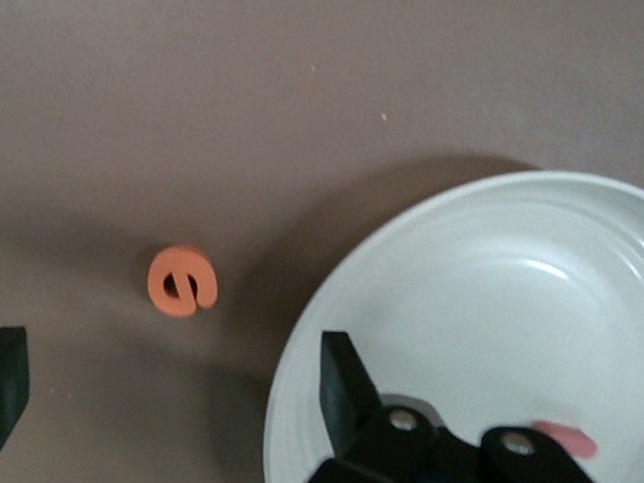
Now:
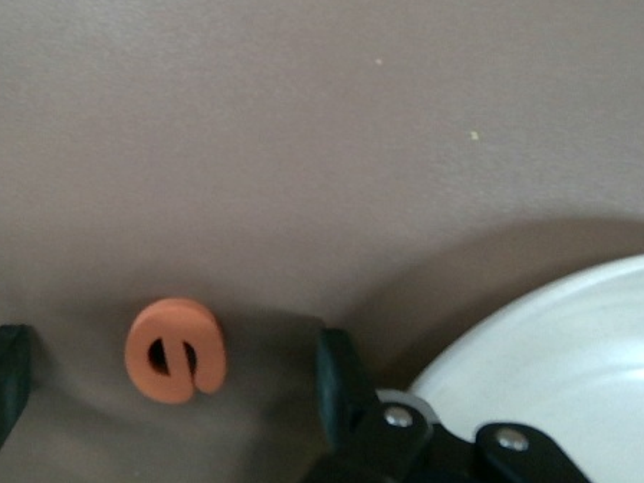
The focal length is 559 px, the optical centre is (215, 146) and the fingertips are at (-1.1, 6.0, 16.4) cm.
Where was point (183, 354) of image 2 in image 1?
[188, 282]
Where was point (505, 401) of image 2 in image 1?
[391, 292]
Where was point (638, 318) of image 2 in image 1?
[482, 223]
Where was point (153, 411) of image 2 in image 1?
[168, 322]
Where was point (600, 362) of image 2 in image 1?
[457, 256]
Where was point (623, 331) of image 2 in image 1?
[472, 233]
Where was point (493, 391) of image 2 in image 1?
[383, 285]
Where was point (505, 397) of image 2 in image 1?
[391, 289]
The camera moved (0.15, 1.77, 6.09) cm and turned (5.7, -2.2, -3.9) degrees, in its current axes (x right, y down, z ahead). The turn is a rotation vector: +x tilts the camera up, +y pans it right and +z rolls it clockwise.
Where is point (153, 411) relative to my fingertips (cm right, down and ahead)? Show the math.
Match in image 1: (168, 322)
Lens distortion: small
With the camera's turn undone = (168, 322) rotated by (-5.7, 2.2, 3.9) degrees = (174, 382)
Shift in y = 382 - 411 = -29 px
Pixels from centre = 382 - 146 = 236 px
Depth = (focal length * move down - pixels from centre * move ahead) / shift = (559 * 1.77 - 236 * 6.09) / (-29) = (989.43 - 1437.24) / (-29) = -447.81 / (-29) = 15.4 cm
Right of the camera = (x - centre x) * depth / focal length = (153 - 215) * 15.4 / 559 = -1.7 cm
Down from the camera = (y - centre y) * depth / focal length = (411 - 146) * 15.4 / 559 = 7.3 cm
From the fingertips = (right, down, depth) - fingertips = (-1.7, 7.3, 15.4) - (-1.1, 6.0, 16.4) = (-0.6, 1.3, -1.0) cm
If I closed now, would that point be between the fingertips? maybe
